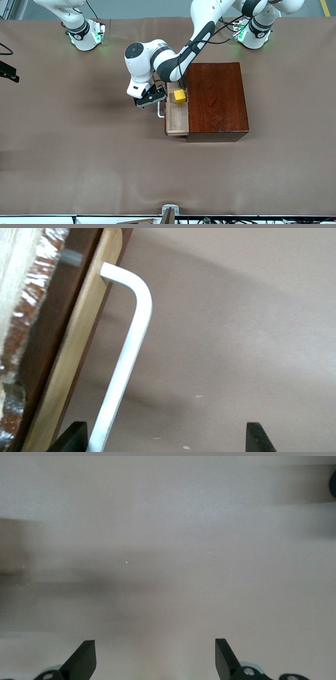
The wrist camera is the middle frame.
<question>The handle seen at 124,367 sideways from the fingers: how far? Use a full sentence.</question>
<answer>The left-right offset of the handle seen at 124,367 with respect to the end effector is 0.020 m to the left.</answer>
